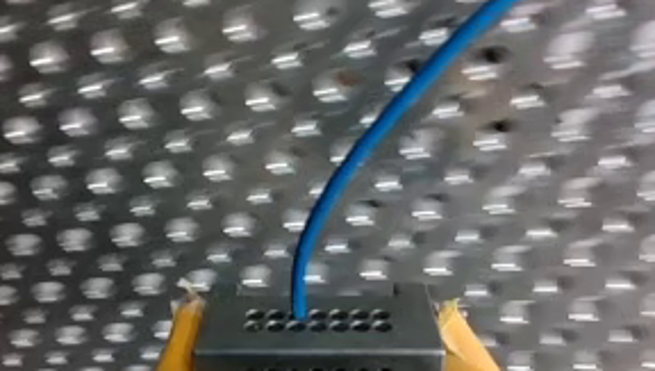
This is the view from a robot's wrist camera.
Compute the norm of the vector from pixel (x=537, y=342) to pixel (x=310, y=317). Report lengths in metres.
Approximately 0.123 m.

Calculate the distance from pixel (x=492, y=126) to pixel (x=114, y=231). Report lengths in metres.
About 0.124 m apart.

Does pixel (x=537, y=342) lie beyond 0.088 m of the camera? Answer yes or no.
Yes

What's the distance from my viewpoint to pixel (x=485, y=126)? Report lengths in metres.
Depth: 0.187 m.

What distance is there between pixel (x=485, y=126) and pixel (x=490, y=53)? Report lengths in metres.
That's roughly 0.020 m.

